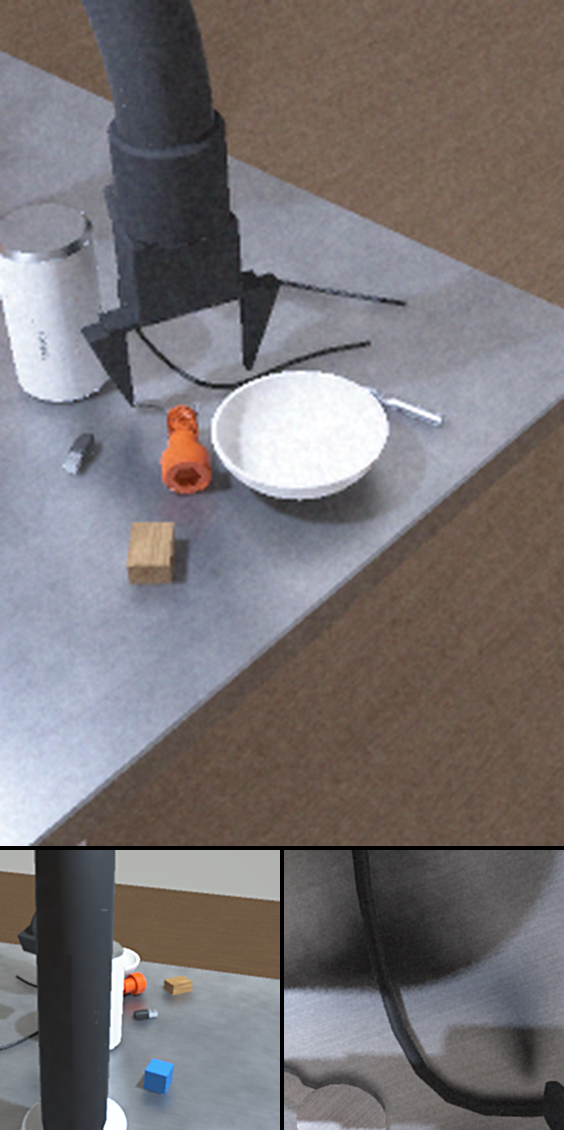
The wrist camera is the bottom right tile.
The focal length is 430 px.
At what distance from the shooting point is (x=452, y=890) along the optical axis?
0.331ft

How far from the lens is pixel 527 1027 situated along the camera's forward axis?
116 mm

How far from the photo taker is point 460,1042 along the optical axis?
117mm

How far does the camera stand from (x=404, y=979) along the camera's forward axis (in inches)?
4.28

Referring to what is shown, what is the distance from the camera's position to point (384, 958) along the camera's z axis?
10.6 cm

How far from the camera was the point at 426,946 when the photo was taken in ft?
0.347

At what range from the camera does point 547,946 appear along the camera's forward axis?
0.355 ft

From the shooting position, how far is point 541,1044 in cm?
11.9

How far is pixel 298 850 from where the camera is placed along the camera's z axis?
9.5 centimetres
